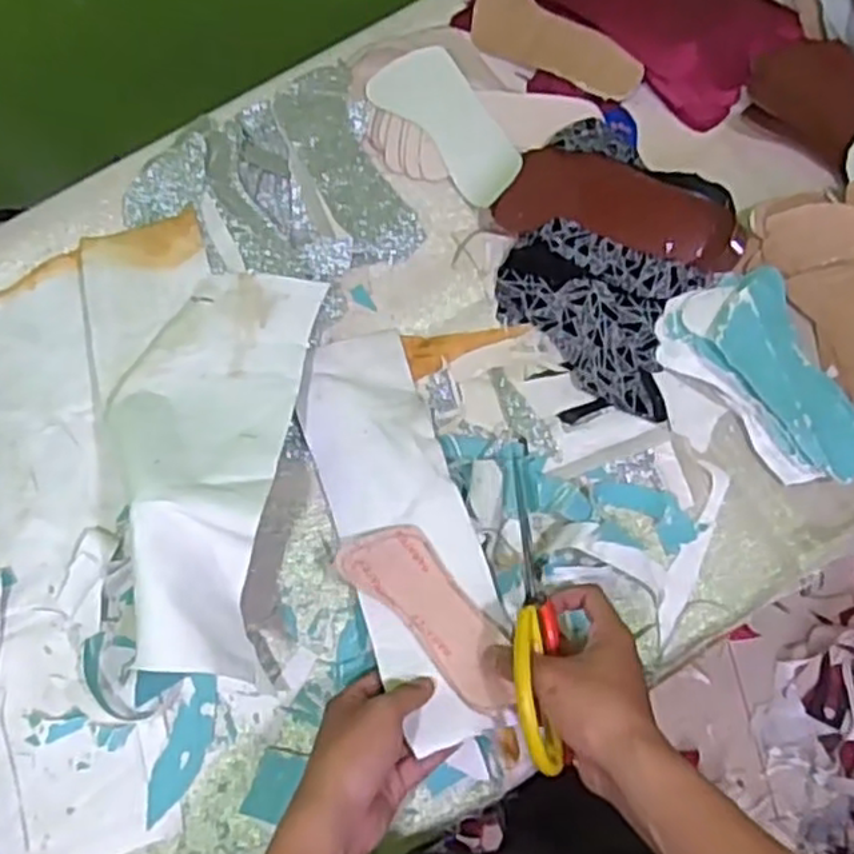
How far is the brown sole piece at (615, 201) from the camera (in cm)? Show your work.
Edges: (491, 211), (738, 259)
True span parallel to the image plane ≈ 20.7 cm
Span in pixels = sqrt((738 - 491)^2 + (259 - 211)^2) = 252 px
Focal length ≈ 840 px
Depth = focal length * true span / span in pixels = 840 * 20.7 / 252 = 69.0 cm
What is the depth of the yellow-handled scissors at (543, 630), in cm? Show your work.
Edges: (524, 445), (541, 774)
True span parallel to the image plane ≈ 23.0 cm
Span in pixels = sqrt((541 - 524)^2 + (774 - 445)^2) = 329 px
Depth = focal length * true span / span in pixels = 840 * 23.0 / 329 = 58.7 cm
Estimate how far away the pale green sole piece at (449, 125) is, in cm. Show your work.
Edges: (393, 61), (512, 184)
True span parallel to the image plane ≈ 14.6 cm
Span in pixels = sqrt((512 - 393)^2 + (184 - 61)^2) = 171 px
Depth = focal length * true span / span in pixels = 840 * 14.6 / 171 = 71.7 cm
